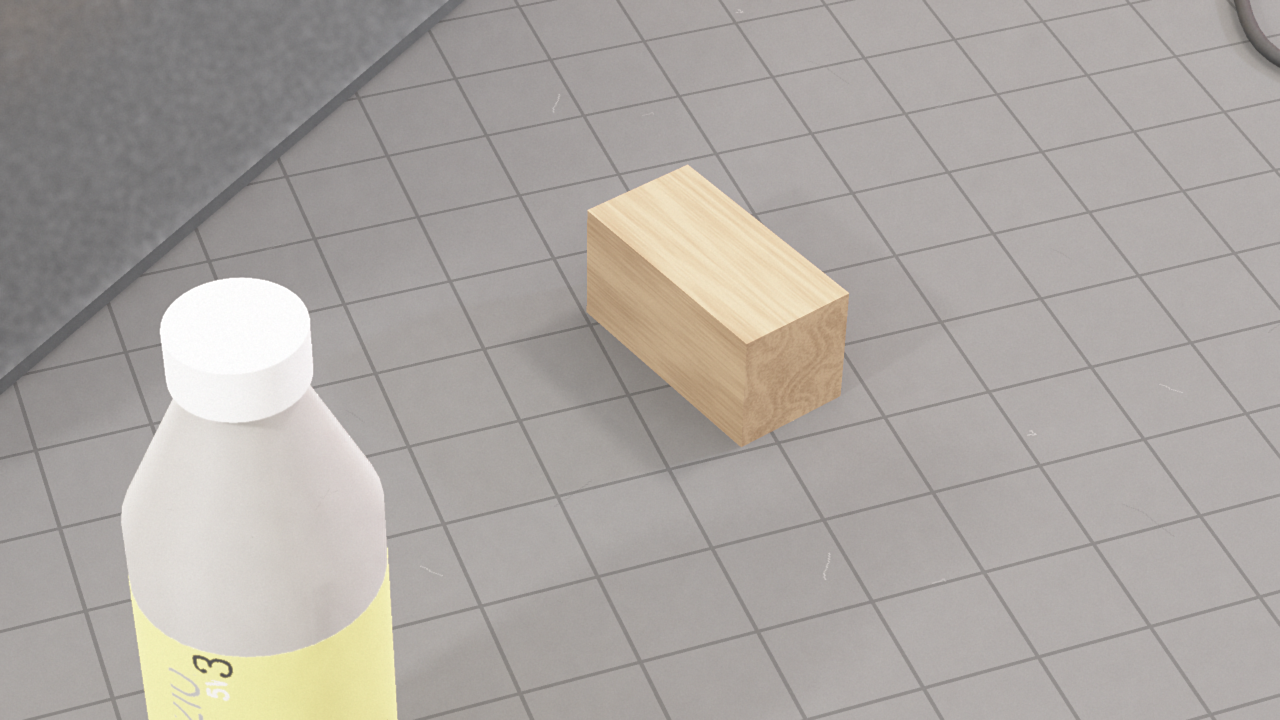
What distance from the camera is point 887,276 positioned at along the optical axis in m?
0.865

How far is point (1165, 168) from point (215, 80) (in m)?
0.300

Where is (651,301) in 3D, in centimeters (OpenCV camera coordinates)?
(0.3, -1.7, 81.6)

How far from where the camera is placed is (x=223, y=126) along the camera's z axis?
847mm

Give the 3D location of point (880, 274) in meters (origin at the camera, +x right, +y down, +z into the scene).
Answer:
(0.072, -0.026, 0.866)

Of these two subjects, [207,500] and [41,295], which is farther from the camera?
[41,295]

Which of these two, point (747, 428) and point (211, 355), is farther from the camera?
point (747, 428)

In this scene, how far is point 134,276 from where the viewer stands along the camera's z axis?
2.801ft

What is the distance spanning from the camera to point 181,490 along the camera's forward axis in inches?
23.35

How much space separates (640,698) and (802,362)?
0.388 feet

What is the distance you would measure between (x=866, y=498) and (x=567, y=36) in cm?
23.6

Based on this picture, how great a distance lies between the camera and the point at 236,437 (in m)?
0.586

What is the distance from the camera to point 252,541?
593mm

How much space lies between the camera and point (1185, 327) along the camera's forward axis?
0.849 metres

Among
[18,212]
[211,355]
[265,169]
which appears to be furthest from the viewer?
[265,169]

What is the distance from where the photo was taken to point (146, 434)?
0.807 meters

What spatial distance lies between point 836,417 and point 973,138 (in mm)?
142

